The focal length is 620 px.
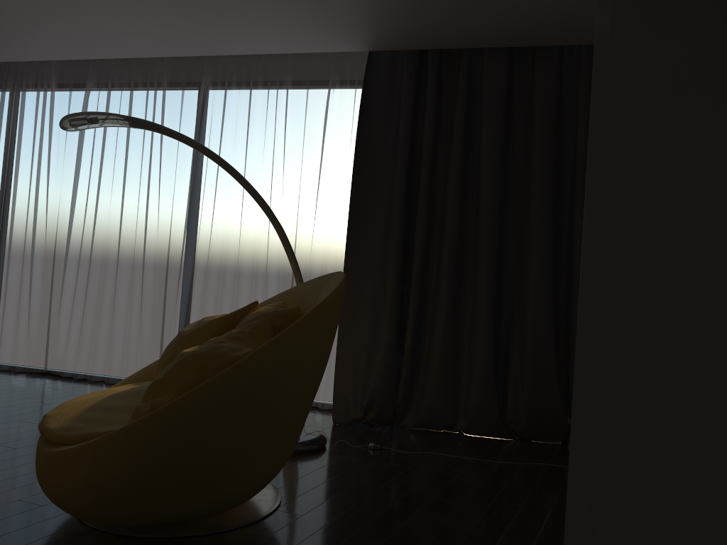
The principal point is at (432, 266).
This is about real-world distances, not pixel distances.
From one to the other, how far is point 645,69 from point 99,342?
539 centimetres

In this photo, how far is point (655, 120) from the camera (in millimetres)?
663

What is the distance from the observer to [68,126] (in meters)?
3.28

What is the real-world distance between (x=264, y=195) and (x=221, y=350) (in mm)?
2882

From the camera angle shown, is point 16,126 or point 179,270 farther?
point 16,126

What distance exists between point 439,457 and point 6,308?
13.5 feet

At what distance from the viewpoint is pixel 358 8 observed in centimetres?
352

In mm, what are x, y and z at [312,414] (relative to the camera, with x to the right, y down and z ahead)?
(-857, 1058, 4448)

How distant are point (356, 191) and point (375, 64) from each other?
892 mm

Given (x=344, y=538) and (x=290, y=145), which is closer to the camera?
(x=344, y=538)

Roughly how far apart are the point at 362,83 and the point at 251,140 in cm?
98

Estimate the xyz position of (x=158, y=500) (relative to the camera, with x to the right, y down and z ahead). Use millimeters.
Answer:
(-866, 742, 1976)

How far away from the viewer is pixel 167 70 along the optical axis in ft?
16.6

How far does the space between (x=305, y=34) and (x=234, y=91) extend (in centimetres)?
127

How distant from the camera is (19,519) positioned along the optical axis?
2.30 m

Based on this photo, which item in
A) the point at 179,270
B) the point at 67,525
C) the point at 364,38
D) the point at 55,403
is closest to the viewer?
the point at 67,525

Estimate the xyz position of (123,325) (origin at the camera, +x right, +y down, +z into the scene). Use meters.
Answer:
(-2.51, 0.48, 5.09)

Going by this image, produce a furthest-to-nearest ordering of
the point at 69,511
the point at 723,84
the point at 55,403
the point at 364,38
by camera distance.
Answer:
the point at 55,403, the point at 364,38, the point at 69,511, the point at 723,84

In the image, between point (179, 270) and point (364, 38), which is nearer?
point (364, 38)

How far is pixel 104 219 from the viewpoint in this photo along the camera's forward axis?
17.0ft

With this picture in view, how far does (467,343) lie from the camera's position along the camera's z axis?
4.15 m

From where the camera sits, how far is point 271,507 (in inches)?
101

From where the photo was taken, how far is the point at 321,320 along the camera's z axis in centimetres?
226
